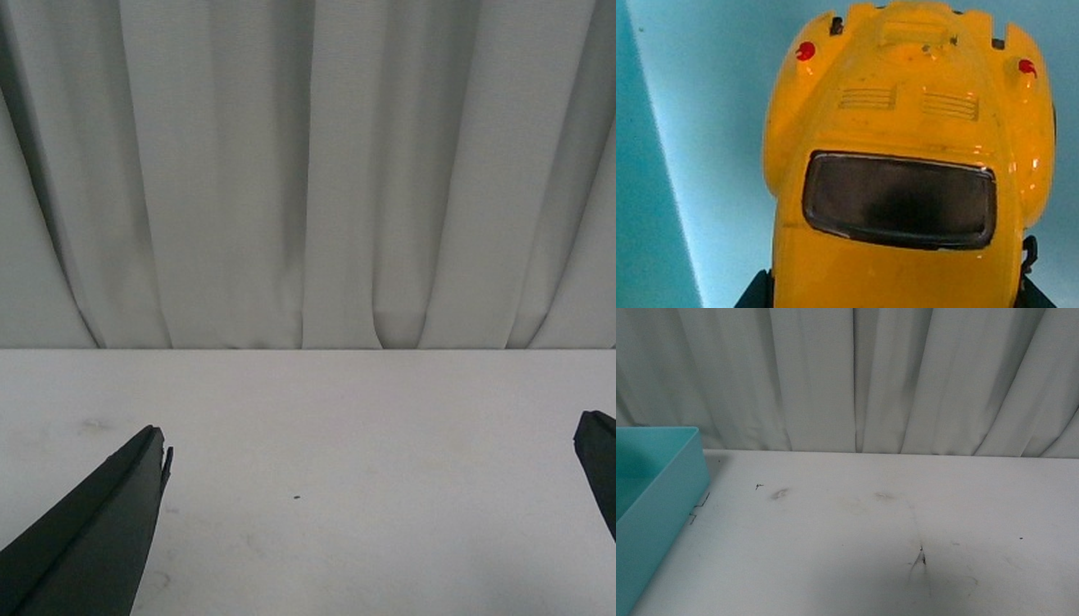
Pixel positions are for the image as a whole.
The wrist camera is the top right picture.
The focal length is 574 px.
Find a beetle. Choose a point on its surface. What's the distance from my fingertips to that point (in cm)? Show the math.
Where the fingertips would meet: at (876, 276), depth ~ 10.2 cm
Beetle: at (896, 232), depth ~ 7.8 cm
Forward = object depth - fingertip depth = 7.8 - 10.2 = -2.4 cm
Right of the fingertips ~ 0.1 cm
Down from the fingertips ~ -1.1 cm
Total distance = sqrt(forward**2 + right**2 + down**2) = sqrt((-2.4)**2 + 0.1**2 + (-1.1)**2) = 2.6 cm
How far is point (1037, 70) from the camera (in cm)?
8.9
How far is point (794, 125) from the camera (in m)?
0.091
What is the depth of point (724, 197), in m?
0.153
